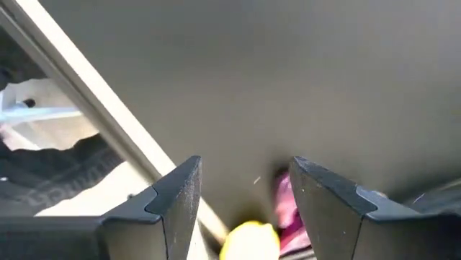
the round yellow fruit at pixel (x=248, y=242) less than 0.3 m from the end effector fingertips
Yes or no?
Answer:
Yes
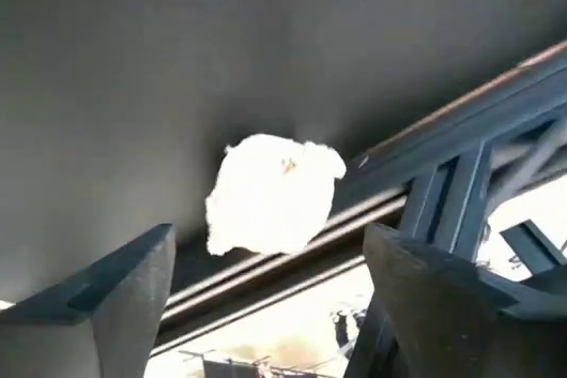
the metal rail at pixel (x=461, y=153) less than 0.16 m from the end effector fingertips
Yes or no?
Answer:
Yes
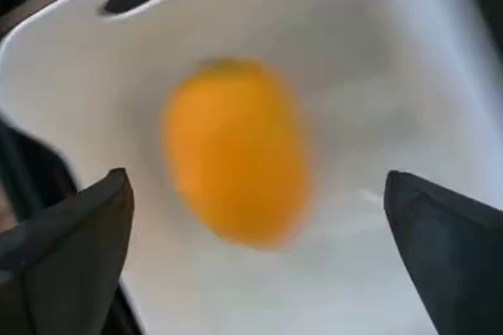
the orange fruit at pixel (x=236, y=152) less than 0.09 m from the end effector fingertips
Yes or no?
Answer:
Yes
